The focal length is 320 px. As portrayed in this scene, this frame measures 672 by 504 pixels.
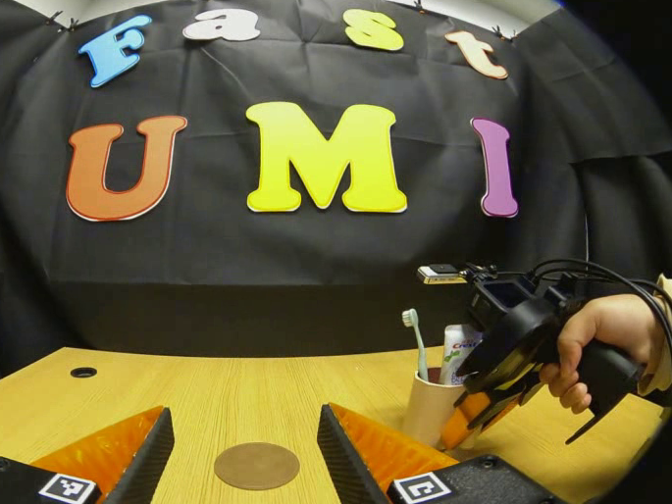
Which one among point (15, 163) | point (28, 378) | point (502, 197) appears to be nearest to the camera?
point (28, 378)

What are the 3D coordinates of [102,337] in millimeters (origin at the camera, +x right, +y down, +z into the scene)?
(-477, 199, 495)

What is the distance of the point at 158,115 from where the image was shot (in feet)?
1.863

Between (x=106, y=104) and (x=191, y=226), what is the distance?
437 mm

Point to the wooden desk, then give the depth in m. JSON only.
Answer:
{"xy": [215, 394], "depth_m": 0.402}

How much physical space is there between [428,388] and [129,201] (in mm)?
626

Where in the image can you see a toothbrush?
(422, 359)

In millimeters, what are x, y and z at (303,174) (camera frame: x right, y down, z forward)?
(-61, -186, 640)

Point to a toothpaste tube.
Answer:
[460, 355]

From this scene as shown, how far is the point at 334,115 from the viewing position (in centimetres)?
66.8

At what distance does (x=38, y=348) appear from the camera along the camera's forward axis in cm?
42.4

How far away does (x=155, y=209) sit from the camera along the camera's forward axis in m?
0.543

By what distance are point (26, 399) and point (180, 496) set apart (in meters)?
0.315

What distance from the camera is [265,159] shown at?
62.4cm

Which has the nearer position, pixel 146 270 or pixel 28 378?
pixel 28 378

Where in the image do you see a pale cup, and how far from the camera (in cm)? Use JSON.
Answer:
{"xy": [429, 411], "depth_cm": 27.8}

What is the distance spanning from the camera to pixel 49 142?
17.81 inches

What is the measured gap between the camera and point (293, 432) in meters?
0.320

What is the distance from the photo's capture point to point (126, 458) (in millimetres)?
69

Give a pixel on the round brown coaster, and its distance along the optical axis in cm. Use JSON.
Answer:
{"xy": [256, 466], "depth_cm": 23.7}

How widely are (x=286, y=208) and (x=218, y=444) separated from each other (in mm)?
498

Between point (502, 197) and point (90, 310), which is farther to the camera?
point (502, 197)
